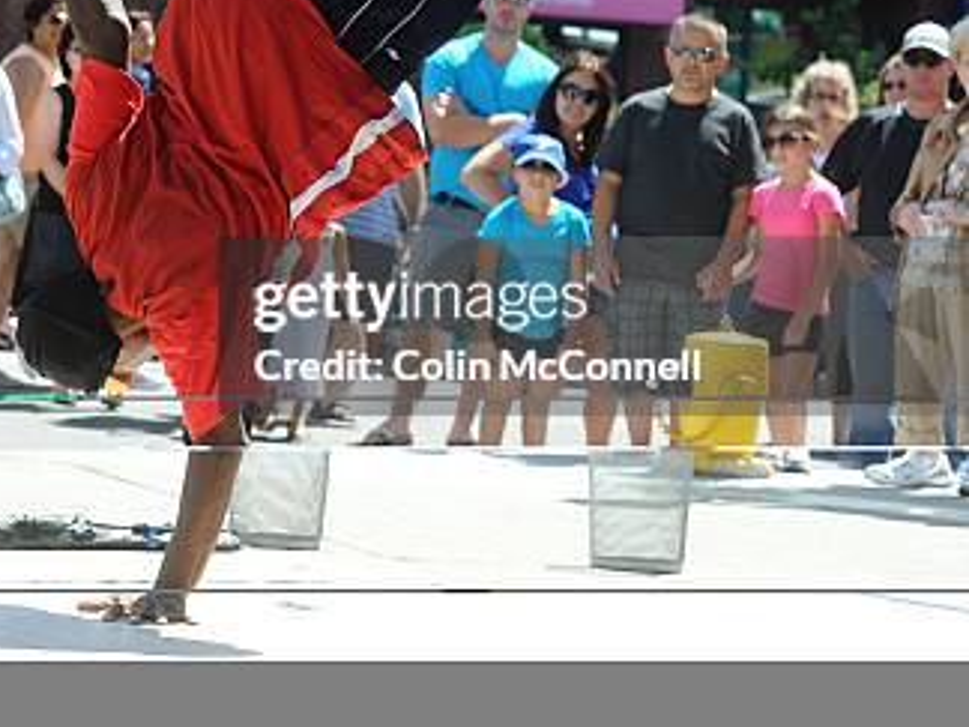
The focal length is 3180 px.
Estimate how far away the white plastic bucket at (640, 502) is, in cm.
829.7
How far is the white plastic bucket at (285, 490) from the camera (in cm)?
851.6
